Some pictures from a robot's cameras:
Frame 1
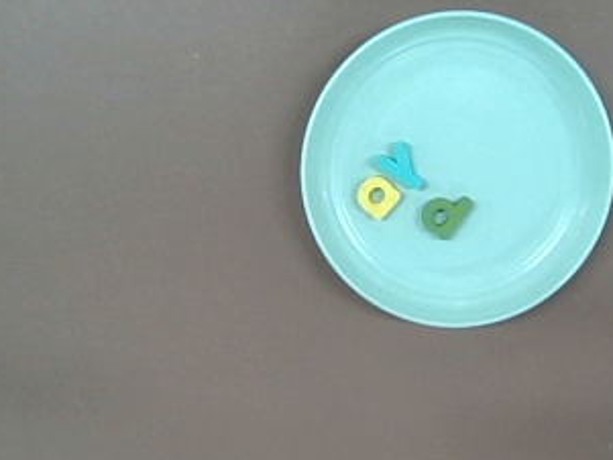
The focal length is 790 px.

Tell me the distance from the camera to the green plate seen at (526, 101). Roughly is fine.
around 504 mm
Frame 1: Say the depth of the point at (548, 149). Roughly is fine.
around 507 mm
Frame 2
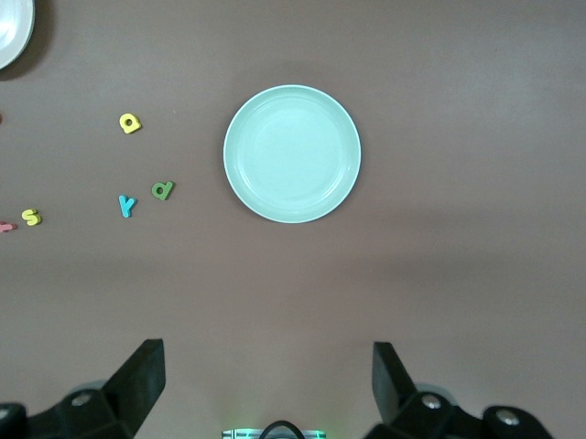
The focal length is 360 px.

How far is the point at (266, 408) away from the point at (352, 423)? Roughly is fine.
around 166 mm
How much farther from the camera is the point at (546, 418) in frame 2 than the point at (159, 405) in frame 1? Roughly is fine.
88 mm
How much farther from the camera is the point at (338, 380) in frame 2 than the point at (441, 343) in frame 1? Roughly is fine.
97 mm
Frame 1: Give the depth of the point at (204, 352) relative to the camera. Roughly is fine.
around 569 mm
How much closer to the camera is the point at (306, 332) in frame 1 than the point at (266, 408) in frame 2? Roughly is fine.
98 mm
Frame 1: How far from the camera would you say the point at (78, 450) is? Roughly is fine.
around 596 mm
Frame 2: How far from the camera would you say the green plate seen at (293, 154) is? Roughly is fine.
around 532 mm
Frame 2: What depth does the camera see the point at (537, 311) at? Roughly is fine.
around 612 mm
